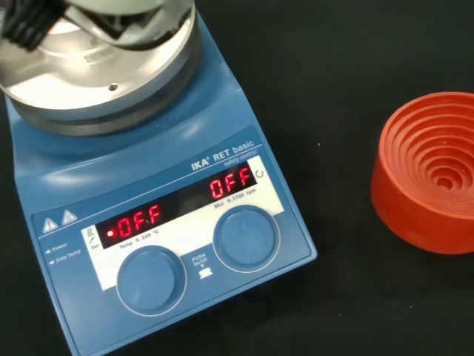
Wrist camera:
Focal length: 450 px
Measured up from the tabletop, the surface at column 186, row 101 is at 5.9 cm.
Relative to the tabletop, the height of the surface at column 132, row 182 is 5.3 cm.
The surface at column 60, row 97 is 8.9 cm above the tabletop.
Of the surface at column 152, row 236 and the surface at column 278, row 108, the surface at column 152, row 236 is higher.
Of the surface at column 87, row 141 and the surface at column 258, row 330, the surface at column 87, row 141 is higher.
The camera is 30.1 cm above the tabletop.
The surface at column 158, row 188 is 5.0 cm above the tabletop.
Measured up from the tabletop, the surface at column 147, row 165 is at 5.4 cm.
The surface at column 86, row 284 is 3.9 cm above the tabletop.
